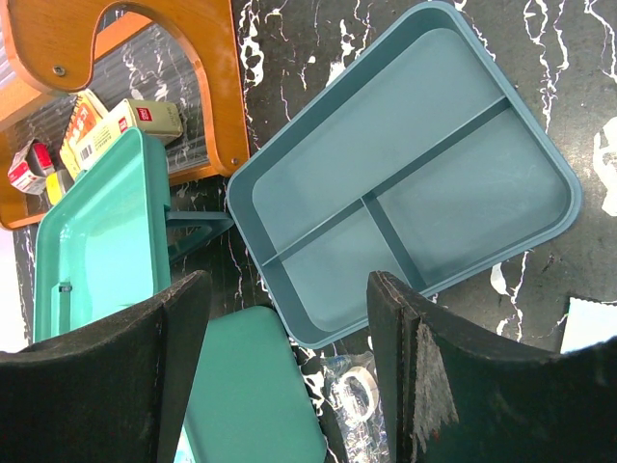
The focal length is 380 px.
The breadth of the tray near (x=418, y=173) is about 213 millimeters.
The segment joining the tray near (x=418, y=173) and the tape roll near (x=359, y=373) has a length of 155 millimeters.
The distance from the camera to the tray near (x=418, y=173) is 258 millimeters.
